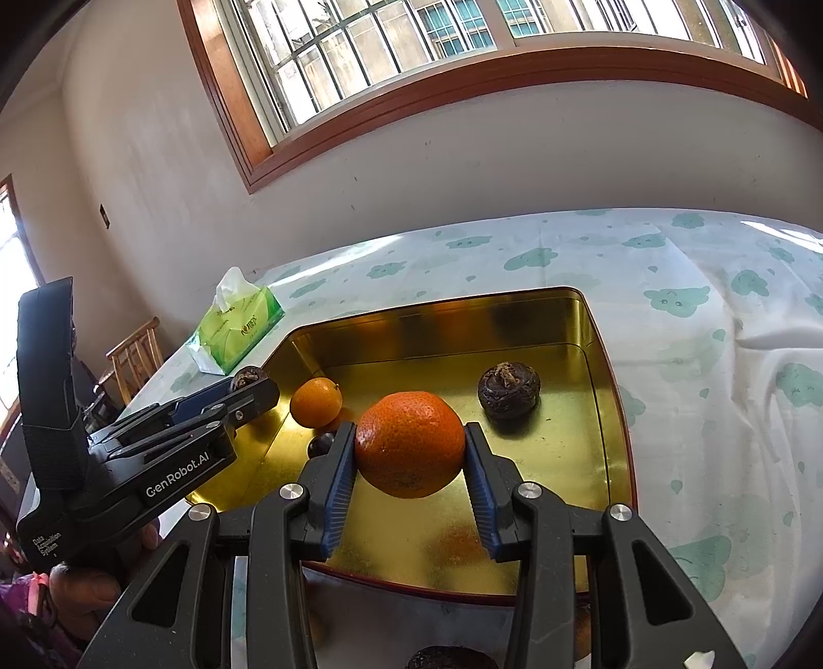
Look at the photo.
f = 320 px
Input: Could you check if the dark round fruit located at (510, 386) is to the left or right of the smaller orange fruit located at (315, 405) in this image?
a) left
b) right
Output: b
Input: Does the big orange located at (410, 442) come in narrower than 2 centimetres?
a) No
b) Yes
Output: a
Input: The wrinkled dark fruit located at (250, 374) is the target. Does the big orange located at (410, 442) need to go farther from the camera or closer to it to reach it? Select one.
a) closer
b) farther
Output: b
